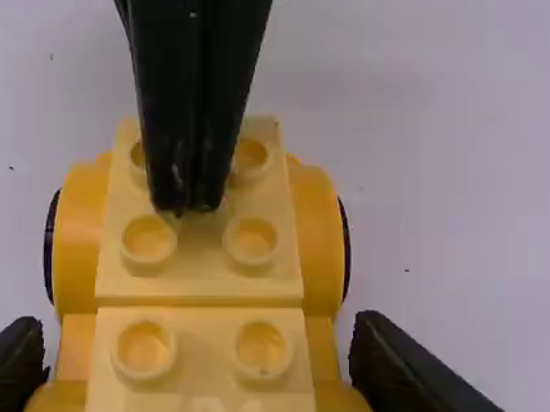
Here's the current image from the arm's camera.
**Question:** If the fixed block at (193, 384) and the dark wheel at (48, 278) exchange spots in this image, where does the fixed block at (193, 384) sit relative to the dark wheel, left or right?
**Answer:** left

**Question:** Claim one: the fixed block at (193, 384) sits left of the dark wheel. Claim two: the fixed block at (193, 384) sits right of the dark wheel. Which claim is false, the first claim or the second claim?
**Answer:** the first claim

